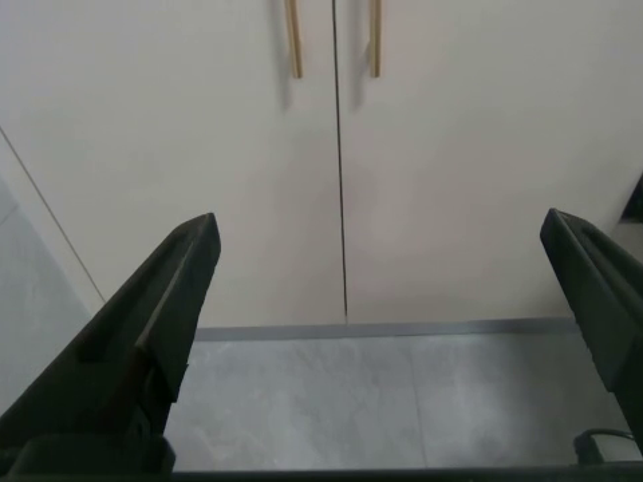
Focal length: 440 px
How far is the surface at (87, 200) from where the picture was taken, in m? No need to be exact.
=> 0.62 metres
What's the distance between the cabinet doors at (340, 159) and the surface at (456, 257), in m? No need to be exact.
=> 0.25 metres
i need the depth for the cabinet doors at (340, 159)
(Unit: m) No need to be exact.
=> 0.56 metres
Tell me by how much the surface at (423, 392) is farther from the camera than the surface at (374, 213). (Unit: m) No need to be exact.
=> 0.18 metres
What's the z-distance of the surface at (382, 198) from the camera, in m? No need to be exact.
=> 0.60 metres
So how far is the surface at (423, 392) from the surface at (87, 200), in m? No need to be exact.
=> 0.63 metres
